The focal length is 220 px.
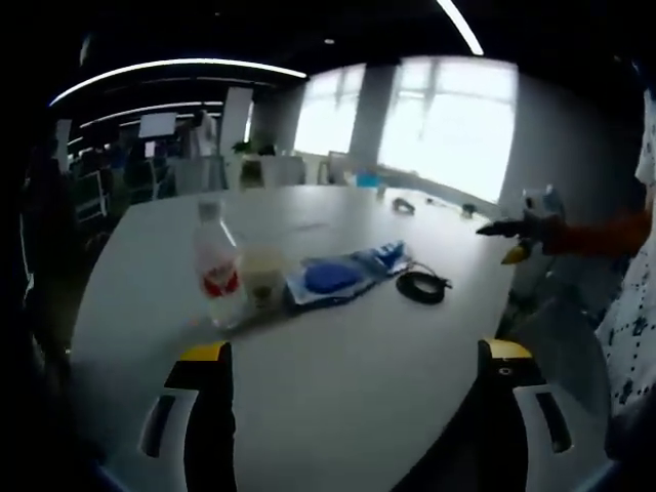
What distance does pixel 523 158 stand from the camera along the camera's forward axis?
5.127 ft

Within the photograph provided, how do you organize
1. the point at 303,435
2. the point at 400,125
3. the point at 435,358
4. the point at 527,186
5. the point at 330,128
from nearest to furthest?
the point at 303,435, the point at 435,358, the point at 527,186, the point at 400,125, the point at 330,128

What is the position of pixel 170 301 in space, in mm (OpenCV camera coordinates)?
(-300, 83, 268)

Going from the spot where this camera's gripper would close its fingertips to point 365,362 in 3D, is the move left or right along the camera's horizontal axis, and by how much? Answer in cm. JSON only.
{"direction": "right", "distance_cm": 2.5}

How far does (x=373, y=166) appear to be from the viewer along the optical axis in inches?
117.49

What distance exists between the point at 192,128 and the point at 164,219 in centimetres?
212.0

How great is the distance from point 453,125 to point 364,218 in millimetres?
2193

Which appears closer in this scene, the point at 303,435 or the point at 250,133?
the point at 303,435

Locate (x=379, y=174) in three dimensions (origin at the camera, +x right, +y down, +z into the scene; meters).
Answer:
(0.440, -1.097, 2.919)

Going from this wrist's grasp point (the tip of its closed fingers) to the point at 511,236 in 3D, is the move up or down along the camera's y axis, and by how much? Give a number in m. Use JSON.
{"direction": "up", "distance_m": 0.086}

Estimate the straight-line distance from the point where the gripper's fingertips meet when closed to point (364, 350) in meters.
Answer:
0.183

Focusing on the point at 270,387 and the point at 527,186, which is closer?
the point at 270,387

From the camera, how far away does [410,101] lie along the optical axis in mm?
2333

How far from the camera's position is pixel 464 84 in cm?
175.8

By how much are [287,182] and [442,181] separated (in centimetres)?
178.5

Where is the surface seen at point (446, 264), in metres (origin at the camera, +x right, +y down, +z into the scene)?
(0.285, 0.036, 0.590)

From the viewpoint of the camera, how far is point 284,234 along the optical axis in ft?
1.924

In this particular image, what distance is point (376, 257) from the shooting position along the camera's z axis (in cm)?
48.8

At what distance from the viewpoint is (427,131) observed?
2311 millimetres

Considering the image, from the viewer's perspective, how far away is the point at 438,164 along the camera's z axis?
7.679ft

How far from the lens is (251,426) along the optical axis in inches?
5.98

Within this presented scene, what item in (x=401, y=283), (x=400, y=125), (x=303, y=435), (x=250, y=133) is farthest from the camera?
(x=250, y=133)

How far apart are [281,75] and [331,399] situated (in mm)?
5633

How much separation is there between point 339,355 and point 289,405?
0.330ft

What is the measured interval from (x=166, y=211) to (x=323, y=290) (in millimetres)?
709

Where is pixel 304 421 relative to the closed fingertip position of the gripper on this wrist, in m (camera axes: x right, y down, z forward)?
(-0.043, 0.127, 0.050)

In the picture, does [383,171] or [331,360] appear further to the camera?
[383,171]
